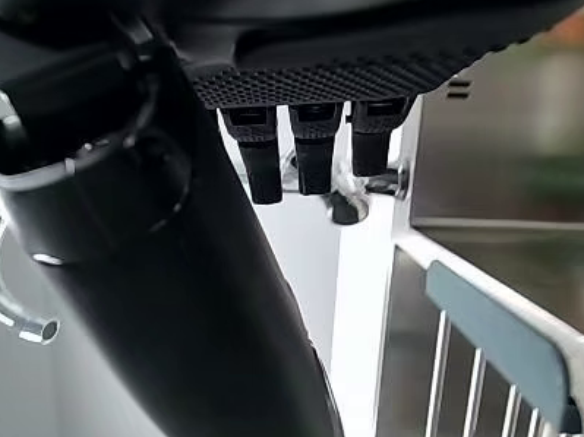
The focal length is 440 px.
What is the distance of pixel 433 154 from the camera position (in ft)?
1.35

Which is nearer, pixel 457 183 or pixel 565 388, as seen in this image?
pixel 565 388

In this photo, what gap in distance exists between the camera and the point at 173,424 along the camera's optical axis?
7.0 centimetres

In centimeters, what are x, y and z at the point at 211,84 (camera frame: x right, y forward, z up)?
(-1.4, 7.9, 2.3)

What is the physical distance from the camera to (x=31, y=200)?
5.0 cm

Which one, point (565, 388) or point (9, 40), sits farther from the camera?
point (565, 388)

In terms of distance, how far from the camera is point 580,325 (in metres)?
0.17

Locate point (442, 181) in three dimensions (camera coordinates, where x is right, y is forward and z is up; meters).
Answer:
(0.136, 0.412, 0.033)

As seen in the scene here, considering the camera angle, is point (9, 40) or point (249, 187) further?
point (249, 187)

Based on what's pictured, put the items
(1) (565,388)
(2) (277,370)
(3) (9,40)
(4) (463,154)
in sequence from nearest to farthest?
1. (3) (9,40)
2. (2) (277,370)
3. (1) (565,388)
4. (4) (463,154)

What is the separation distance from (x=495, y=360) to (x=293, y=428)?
169 mm

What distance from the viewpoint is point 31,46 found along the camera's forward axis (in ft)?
0.15

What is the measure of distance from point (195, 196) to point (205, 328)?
0.76 inches

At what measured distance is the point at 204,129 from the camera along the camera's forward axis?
0.06 meters

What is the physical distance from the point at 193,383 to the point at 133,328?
14 millimetres

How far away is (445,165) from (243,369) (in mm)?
381

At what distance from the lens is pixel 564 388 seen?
160mm

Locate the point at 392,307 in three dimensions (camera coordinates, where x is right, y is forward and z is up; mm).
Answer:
(109, 477, -97)

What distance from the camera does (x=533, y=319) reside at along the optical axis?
0.18m

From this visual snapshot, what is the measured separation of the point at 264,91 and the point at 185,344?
4.7 cm

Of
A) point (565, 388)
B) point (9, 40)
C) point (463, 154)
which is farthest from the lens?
point (463, 154)

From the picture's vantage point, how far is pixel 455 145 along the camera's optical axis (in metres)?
0.41

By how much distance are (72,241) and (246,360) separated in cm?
3.0
